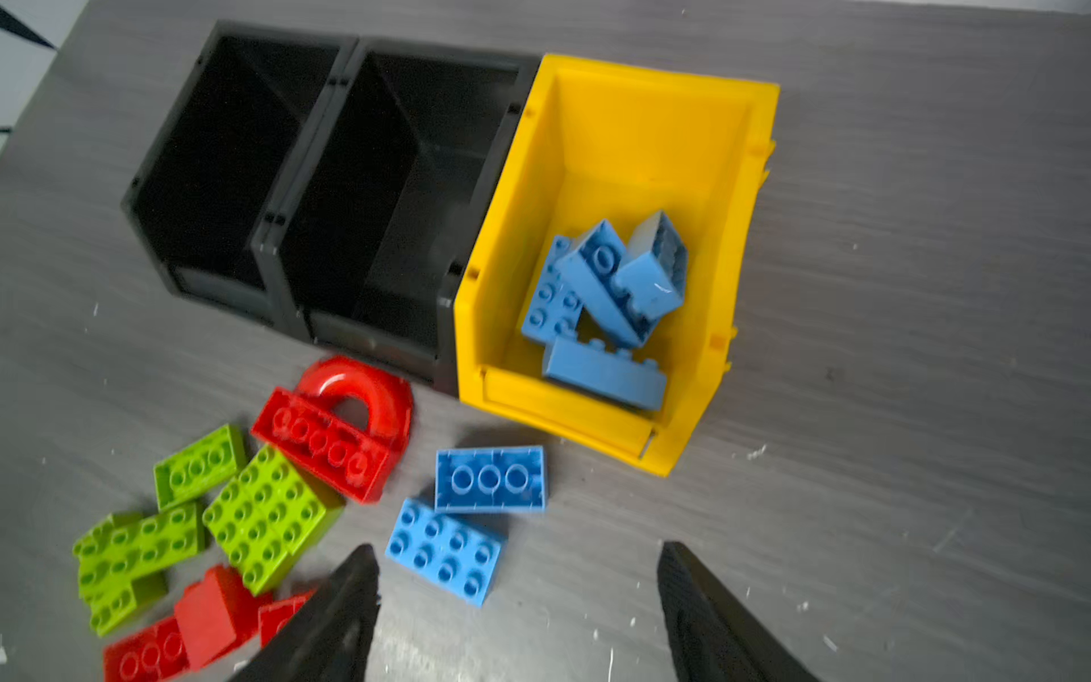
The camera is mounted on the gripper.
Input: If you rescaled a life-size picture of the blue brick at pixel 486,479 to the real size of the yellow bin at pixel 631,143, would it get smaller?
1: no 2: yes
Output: 1
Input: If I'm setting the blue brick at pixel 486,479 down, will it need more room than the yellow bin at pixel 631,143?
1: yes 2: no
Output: 2
